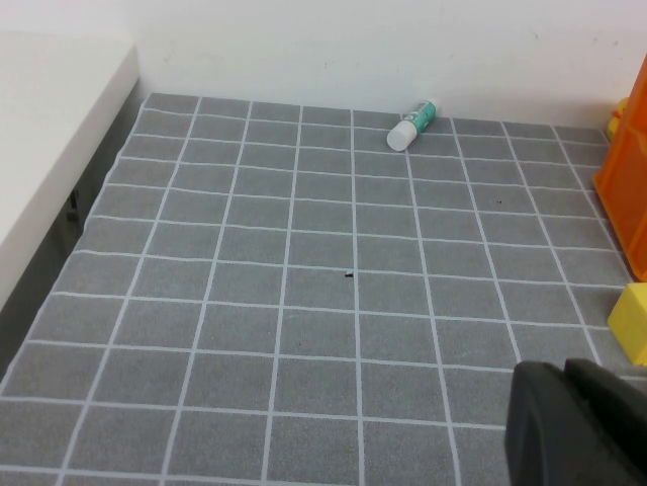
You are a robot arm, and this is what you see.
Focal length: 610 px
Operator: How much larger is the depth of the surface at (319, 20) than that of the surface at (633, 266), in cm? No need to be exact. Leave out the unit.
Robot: 9
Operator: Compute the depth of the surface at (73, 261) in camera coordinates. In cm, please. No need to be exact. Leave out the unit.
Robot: 38
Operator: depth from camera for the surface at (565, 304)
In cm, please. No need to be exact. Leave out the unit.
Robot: 40
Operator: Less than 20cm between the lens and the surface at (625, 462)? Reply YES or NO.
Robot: YES
